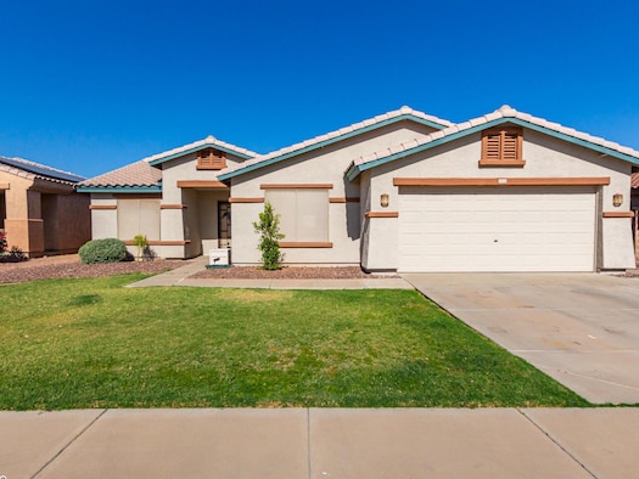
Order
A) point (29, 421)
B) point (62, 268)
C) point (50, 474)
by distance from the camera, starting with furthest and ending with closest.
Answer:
point (62, 268), point (29, 421), point (50, 474)

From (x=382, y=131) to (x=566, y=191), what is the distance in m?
6.12

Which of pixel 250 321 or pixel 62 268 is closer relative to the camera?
pixel 250 321

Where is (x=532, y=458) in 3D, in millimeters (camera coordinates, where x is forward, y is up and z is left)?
(2739, -1516, -1467)

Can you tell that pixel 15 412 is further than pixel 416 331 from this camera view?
No

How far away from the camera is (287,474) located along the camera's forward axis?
99.7 inches

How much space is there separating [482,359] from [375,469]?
96.2 inches

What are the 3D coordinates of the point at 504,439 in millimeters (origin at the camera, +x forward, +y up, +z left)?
(2962, -1495, -1379)

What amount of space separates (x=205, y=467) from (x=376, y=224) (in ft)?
30.7

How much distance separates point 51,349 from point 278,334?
2.82 metres

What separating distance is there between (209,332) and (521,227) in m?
9.87

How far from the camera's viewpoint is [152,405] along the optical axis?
3420 mm

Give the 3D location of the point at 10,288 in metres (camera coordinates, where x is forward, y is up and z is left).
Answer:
(9.46, -1.21, 7.55)

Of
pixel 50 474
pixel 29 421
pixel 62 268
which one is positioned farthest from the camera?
pixel 62 268

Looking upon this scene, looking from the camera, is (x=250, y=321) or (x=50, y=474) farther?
(x=250, y=321)

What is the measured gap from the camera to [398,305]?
7.42m

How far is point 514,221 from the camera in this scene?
11.8m

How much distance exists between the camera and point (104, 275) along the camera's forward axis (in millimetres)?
11965

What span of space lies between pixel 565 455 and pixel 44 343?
577 cm

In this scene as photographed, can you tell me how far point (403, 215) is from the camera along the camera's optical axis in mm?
11635

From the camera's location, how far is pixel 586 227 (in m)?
11.7

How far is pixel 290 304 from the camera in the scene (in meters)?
7.47

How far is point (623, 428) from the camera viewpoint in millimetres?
3144
